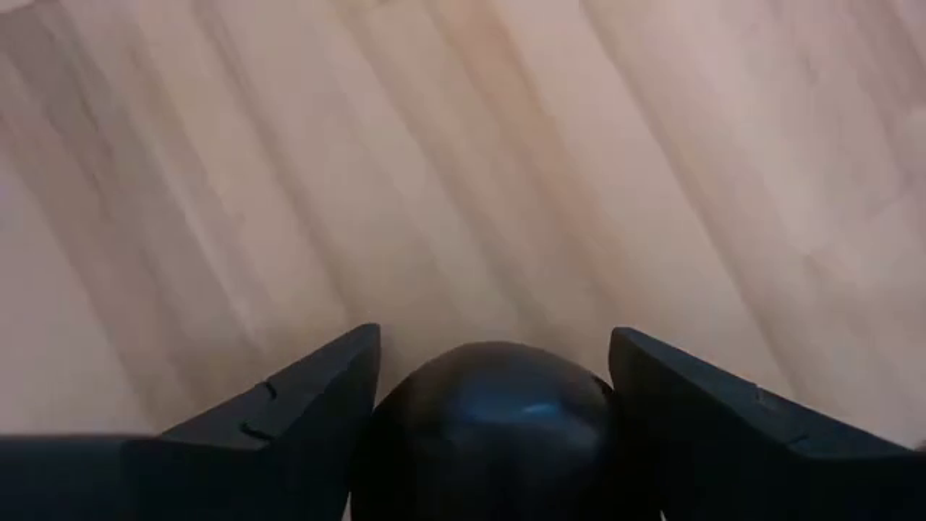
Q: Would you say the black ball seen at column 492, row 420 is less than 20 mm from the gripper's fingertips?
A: No
